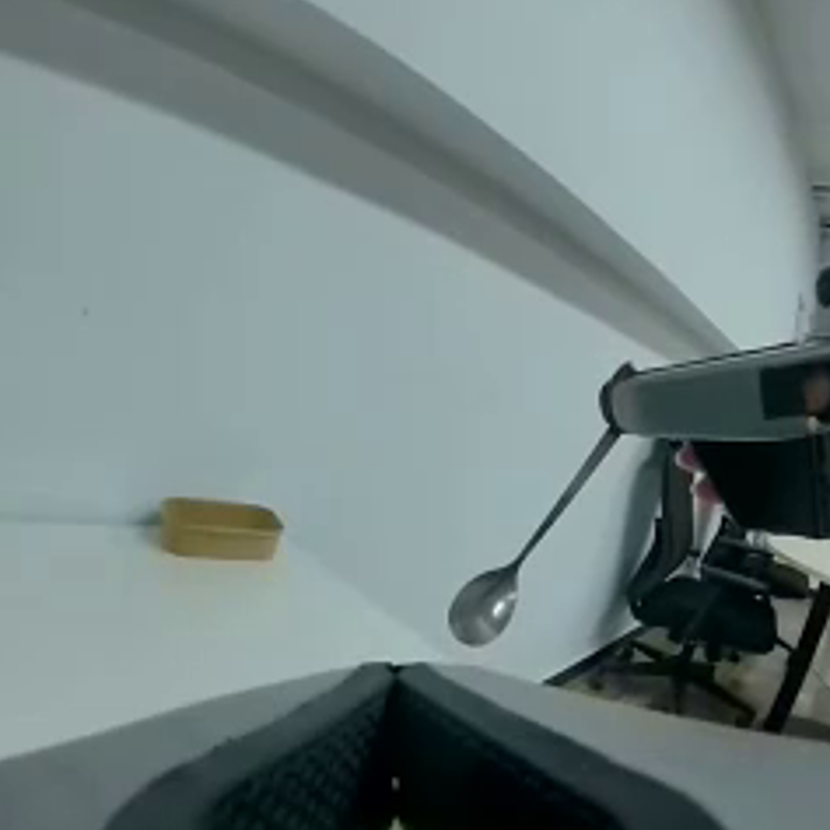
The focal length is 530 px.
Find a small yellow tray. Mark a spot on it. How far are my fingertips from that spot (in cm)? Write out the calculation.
Where the fingertips would meet: at (423, 653), depth: about 11.0 cm
Small yellow tray: at (250, 541), depth: about 70.4 cm
Forward = object depth - fingertip depth = 70.4 - 11.0 = 59.4 cm
Right of the fingertips: about -19.7 cm
Down from the fingertips: about 12.7 cm
Straight-line distance = sqrt(forward^2 + right^2 + down^2) = sqrt(59.4^2 + (-19.7)^2 + 12.7^2) = 63.9 cm
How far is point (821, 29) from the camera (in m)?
1.870
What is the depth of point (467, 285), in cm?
108.7
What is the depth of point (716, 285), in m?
1.796
